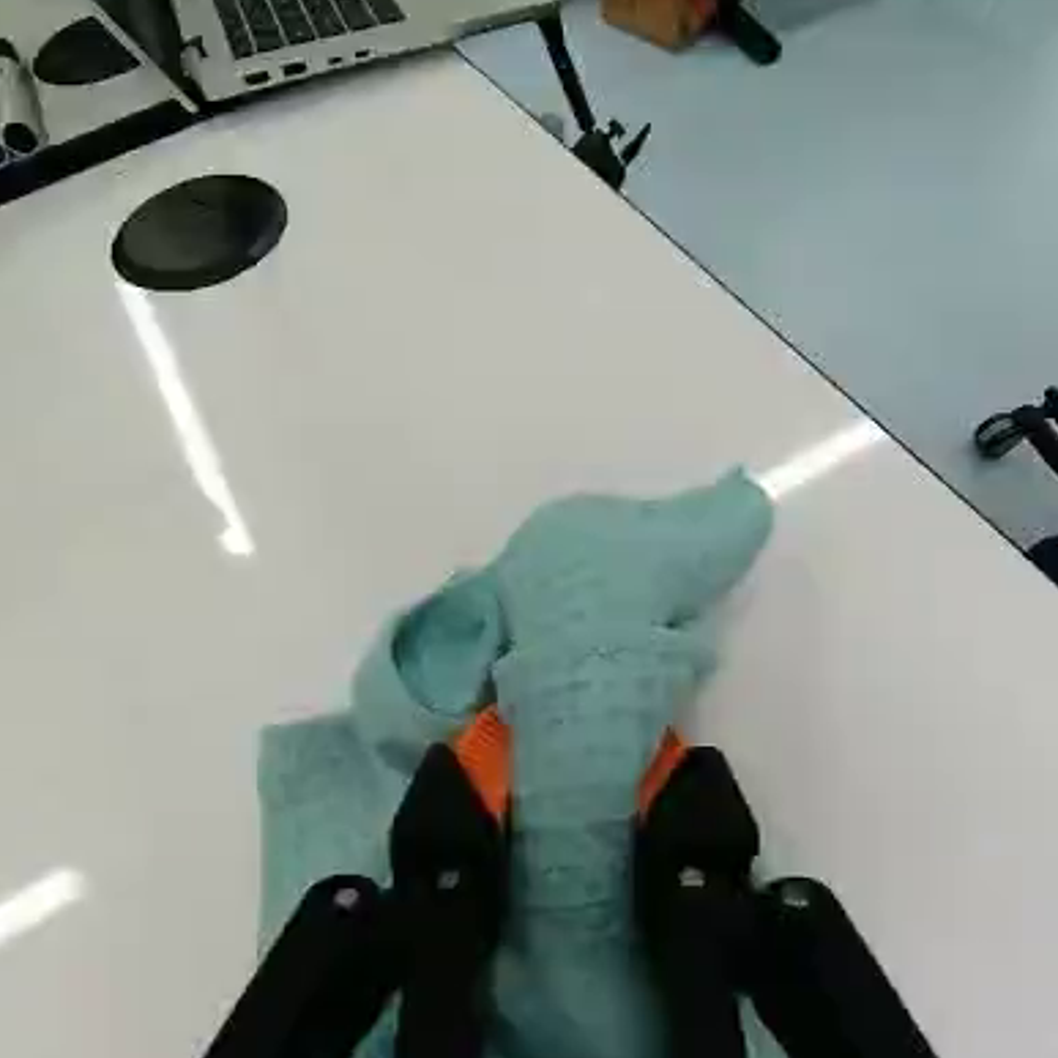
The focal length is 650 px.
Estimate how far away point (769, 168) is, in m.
1.54
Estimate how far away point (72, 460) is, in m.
0.27
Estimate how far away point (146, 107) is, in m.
0.38
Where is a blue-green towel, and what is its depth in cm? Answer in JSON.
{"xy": [611, 608], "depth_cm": 15.5}
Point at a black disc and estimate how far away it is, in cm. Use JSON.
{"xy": [200, 228], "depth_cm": 33.2}
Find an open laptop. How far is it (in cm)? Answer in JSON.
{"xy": [291, 4], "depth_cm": 39.3}
